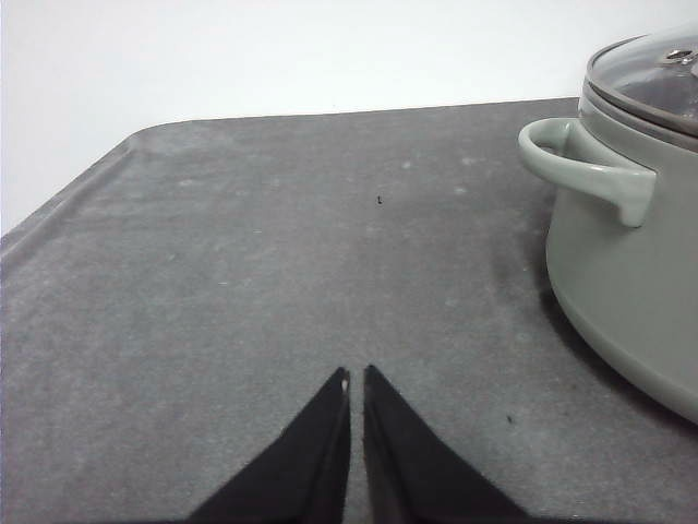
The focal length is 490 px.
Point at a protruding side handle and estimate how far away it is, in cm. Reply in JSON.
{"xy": [618, 180], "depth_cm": 20.1}
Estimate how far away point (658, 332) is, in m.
0.21
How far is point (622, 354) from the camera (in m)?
0.24
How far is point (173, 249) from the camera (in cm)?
42.5
